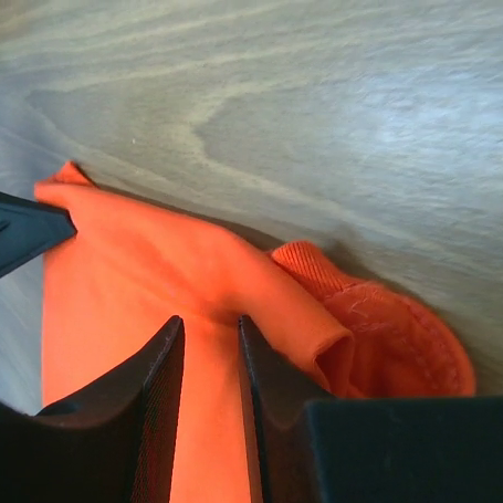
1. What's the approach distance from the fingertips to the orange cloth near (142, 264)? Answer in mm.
44
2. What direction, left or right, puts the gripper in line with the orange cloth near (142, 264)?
left
